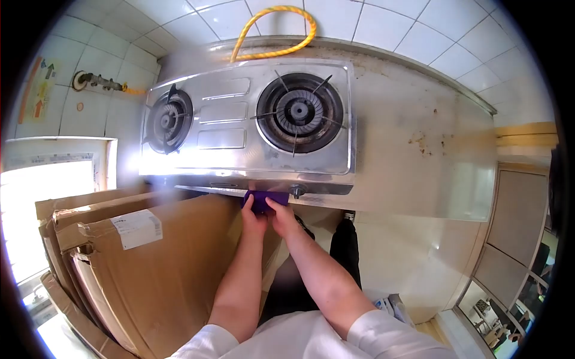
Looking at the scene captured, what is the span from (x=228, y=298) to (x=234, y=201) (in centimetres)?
33.5

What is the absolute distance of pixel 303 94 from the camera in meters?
0.426

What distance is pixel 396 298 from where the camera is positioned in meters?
1.409

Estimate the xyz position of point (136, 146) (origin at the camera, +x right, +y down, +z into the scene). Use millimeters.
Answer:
(-555, -162, 519)

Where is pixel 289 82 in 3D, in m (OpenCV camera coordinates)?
(0.017, -0.280, 0.426)

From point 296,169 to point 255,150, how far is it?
0.115m

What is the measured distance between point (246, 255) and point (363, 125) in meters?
0.655

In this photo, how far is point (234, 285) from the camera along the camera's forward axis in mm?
345

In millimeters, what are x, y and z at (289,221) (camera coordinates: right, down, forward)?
(18, 87, 497)

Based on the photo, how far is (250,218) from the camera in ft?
1.705

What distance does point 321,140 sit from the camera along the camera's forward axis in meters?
0.435

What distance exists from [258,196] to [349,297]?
1.256 feet

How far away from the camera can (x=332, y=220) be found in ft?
4.229

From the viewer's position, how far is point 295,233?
46.5 cm

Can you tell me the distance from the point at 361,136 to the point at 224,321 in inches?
30.74

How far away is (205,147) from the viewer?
19.01 inches

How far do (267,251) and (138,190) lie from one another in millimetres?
863

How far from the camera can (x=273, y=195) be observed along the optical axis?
55.4cm
